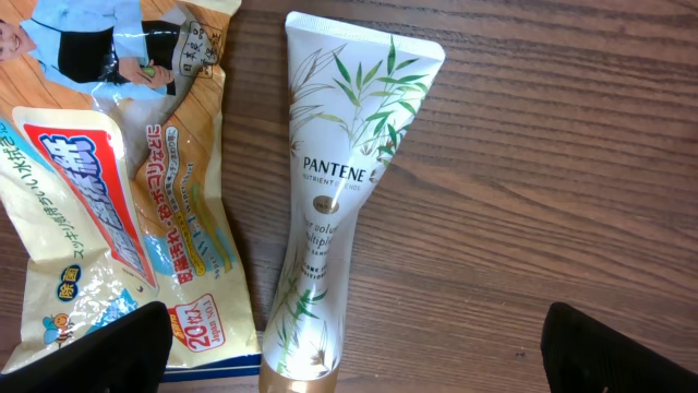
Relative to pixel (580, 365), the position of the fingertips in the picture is higher.
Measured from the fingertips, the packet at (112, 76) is 0.131 m away.
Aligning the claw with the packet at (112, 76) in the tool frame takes 0.093 m left and 0.054 m up.
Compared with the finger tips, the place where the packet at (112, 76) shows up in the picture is higher.
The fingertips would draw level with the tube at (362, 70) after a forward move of 0.102 m.
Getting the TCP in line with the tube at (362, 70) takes 0.006 m right and 0.053 m up.
